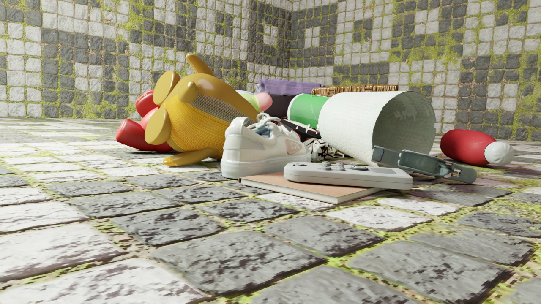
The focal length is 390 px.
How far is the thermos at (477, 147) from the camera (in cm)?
82.2
